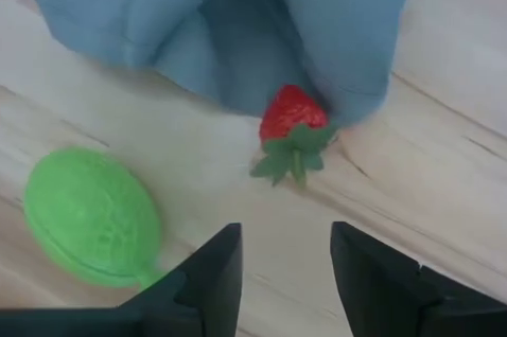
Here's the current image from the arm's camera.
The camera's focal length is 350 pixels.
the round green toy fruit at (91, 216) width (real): 56 millimetres
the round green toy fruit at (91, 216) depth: 137 millimetres
